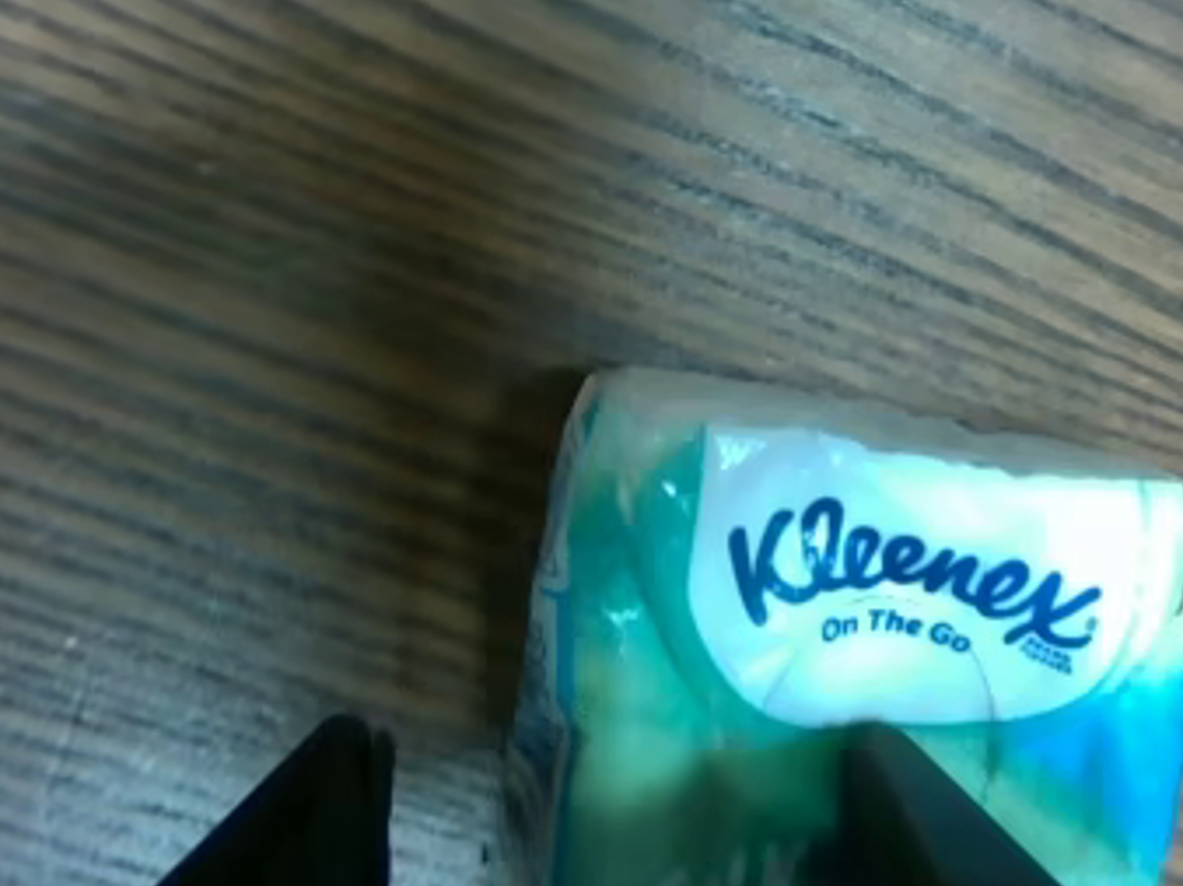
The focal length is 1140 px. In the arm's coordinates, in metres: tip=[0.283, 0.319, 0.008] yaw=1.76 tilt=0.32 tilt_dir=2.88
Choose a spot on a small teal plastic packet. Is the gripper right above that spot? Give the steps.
Small teal plastic packet: at (831, 562)
Spot straight below the gripper: (642, 782)
Offset right in the picture ≈ 0.013 m
Offset up in the picture ≈ 0.021 m
Picture right, in the arm's axes = (cos(yaw), sin(yaw)) = (cos(1.76), sin(1.76)) = (-0.188, 0.982)
Picture up, in the arm's axes = (-sin(yaw), cos(yaw)) = (-0.982, -0.188)
Move = offset right * picture right + offset up * picture up = 0.013 * (-0.188, 0.982) + 0.021 * (-0.982, -0.188) = (-0.023, 0.009) m
New position = tip + move = (0.283, 0.319) + (-0.023, 0.009) = (0.260, 0.328) m
Distance to move = sqrt((-0.023)^2 + 0.009^2) = 0.025 m
Lined up (within 0.02 m)? 0.025 >= 0.02, so no
